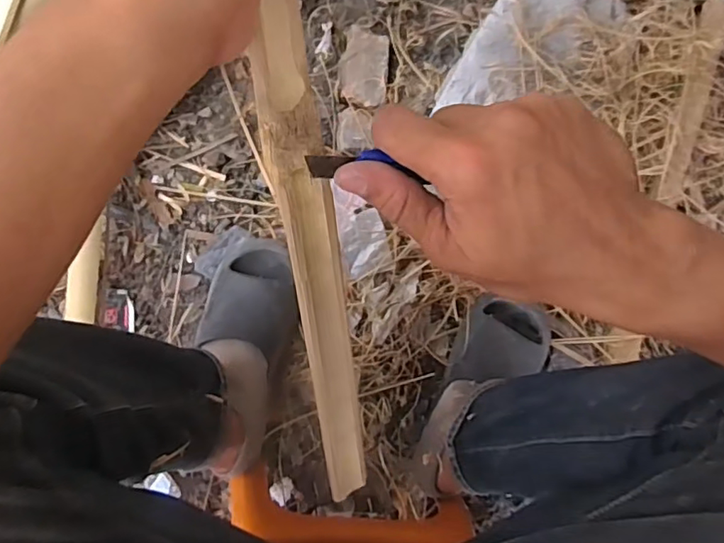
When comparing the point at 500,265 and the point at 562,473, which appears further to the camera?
the point at 562,473

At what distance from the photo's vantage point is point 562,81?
2.322 ft

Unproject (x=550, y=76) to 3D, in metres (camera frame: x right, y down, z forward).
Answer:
(0.238, -0.247, 0.714)

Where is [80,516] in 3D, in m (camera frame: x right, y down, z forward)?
(-0.161, 0.140, 0.311)

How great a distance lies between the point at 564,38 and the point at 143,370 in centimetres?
65.4

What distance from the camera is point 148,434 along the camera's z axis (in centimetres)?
46.3

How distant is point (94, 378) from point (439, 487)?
1.468 feet

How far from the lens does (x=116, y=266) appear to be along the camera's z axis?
0.720 meters

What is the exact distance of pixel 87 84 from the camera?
169mm

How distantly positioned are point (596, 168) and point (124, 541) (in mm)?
333

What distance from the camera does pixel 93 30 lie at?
6.44 inches

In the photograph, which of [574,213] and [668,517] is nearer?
[574,213]

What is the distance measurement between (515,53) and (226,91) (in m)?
0.395

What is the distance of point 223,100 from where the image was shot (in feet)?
2.566

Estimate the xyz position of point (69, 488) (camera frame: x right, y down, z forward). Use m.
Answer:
(-0.171, 0.127, 0.317)

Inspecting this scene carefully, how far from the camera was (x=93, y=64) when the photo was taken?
16.6 cm

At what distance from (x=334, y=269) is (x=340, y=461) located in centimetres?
15.0

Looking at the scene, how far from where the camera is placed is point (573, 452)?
517 millimetres

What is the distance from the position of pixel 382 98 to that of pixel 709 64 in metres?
0.446

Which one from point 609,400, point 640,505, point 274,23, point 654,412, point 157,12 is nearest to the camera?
point 157,12

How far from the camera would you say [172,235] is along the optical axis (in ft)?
2.465

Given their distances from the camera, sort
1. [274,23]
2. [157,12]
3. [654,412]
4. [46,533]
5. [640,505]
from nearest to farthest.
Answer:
[157,12], [274,23], [46,533], [640,505], [654,412]

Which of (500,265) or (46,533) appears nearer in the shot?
(500,265)
